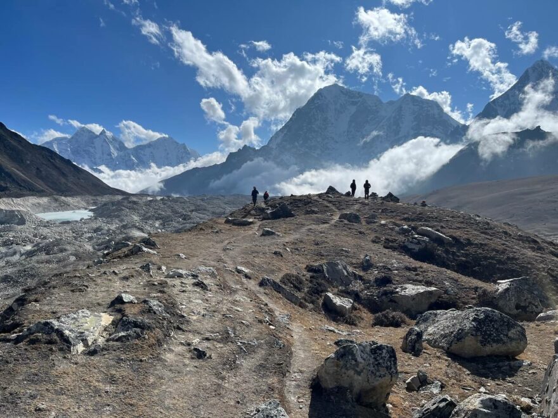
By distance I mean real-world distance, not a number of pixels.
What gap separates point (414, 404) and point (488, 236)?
30099mm

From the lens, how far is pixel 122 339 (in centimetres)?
1027

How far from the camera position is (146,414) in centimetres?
775

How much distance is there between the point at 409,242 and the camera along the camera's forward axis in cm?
3194

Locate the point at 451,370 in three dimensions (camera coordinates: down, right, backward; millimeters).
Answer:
(5219, 5566, -11711)

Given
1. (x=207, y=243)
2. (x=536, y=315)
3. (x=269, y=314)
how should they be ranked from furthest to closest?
(x=207, y=243), (x=536, y=315), (x=269, y=314)

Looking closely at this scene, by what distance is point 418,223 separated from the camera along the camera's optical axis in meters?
38.3

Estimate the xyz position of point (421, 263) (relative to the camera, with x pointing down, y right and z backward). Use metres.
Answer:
(4.22, 10.96, -28.00)

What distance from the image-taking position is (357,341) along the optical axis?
1493 centimetres

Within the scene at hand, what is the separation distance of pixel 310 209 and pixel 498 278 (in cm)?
2207

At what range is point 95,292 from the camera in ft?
44.6

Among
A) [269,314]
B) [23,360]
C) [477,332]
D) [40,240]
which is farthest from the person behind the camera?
[40,240]

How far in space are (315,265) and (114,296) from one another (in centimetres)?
1413

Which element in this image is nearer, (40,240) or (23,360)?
(23,360)

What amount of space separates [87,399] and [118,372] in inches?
43.1

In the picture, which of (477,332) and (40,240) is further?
(40,240)

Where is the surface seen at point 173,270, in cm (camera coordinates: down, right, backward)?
(298, -515, -1772)

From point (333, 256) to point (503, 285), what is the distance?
11.6 m

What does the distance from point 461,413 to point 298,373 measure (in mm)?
4506

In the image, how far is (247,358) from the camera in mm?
11031

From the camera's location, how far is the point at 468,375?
11.5m

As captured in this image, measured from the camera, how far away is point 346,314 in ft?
61.8

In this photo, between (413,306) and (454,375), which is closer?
(454,375)
